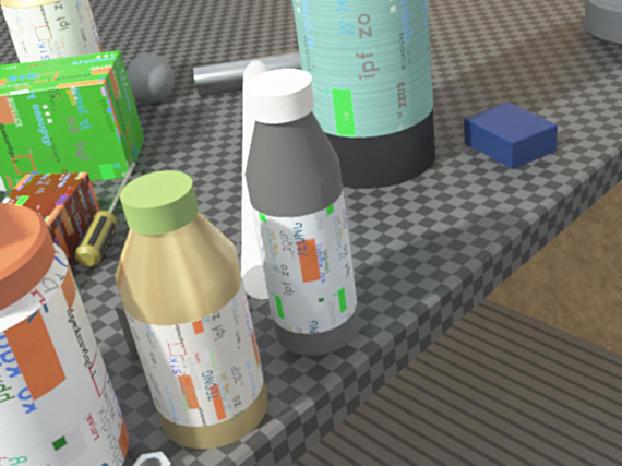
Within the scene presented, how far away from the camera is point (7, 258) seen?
0.308 metres

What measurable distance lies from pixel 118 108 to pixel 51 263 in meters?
0.311

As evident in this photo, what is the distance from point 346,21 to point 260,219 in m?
0.171

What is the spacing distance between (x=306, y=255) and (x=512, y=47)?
43.4 centimetres

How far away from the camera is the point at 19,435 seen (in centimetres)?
32.8

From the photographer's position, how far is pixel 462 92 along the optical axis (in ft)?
2.231

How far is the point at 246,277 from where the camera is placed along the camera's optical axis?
1.531 feet

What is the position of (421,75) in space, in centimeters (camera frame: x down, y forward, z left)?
(-10.3, 54.1, -7.3)

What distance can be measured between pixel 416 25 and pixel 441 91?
17.3 cm

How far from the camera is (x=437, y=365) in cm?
152.7

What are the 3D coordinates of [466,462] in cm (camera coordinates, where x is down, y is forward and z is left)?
(37.1, 132.9, -25.2)

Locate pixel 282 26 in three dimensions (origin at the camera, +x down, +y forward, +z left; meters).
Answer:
(-0.219, 0.874, 0.031)

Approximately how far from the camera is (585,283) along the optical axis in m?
1.466

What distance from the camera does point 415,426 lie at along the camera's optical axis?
140.8 centimetres

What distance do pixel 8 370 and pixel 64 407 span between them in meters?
0.033

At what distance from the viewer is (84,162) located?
0.620 m

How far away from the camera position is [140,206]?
0.329 metres
